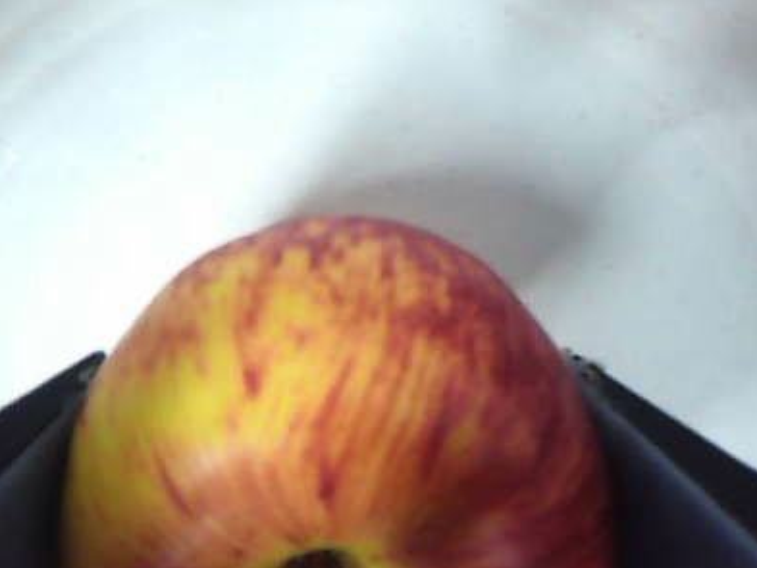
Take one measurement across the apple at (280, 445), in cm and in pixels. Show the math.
Real size ~ 6.0 cm
Opposite edges: (72, 445), (598, 445)
Apparent size = 598 - 72 = 526 px
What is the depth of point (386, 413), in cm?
8.7
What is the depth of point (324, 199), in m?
0.151
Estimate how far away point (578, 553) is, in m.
0.094
